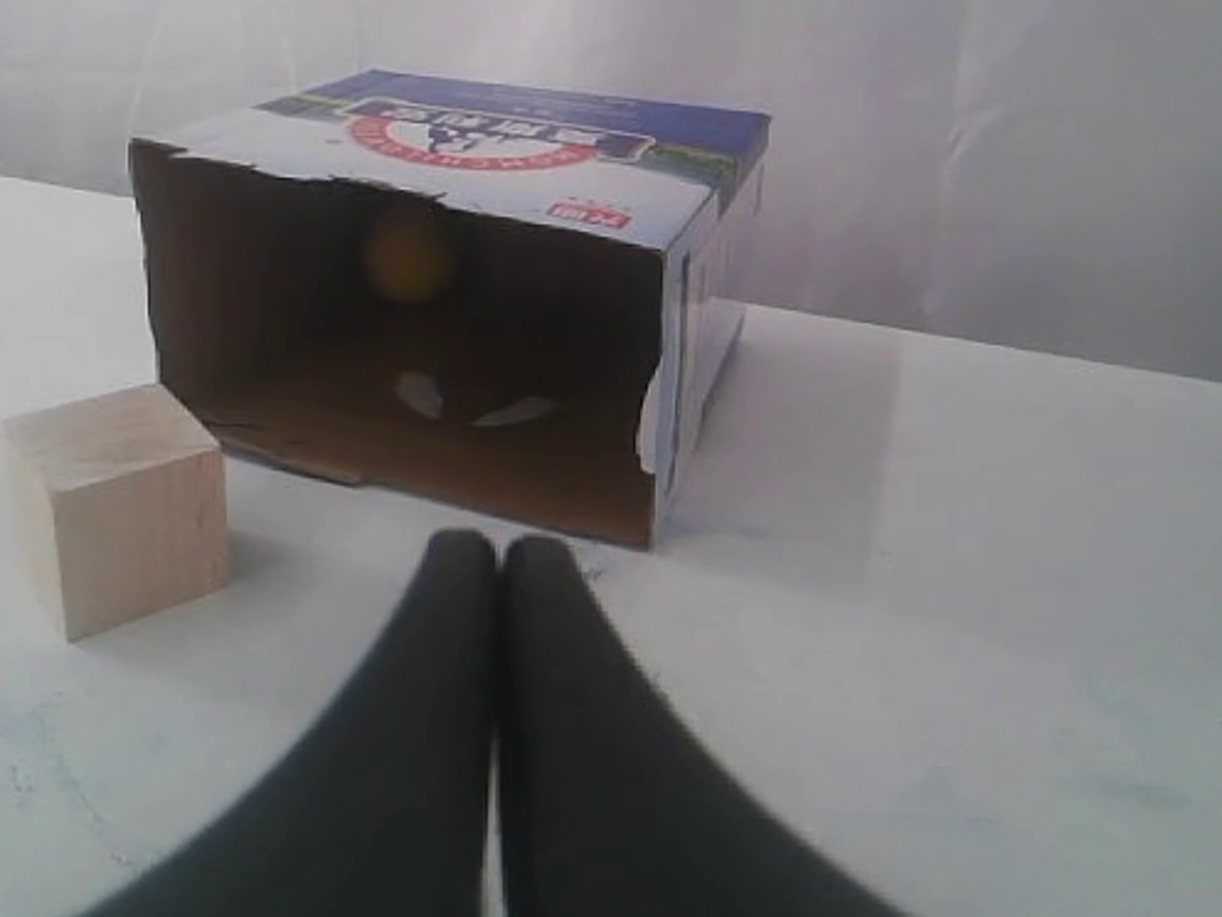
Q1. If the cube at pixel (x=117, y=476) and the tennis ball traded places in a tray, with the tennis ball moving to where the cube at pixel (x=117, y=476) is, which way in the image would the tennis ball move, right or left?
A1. Left.

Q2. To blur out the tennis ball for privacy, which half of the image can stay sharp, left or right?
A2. Right.

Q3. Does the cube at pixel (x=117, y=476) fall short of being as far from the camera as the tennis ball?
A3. Yes.

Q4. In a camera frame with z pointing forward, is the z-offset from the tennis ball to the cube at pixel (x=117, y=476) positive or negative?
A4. Negative.

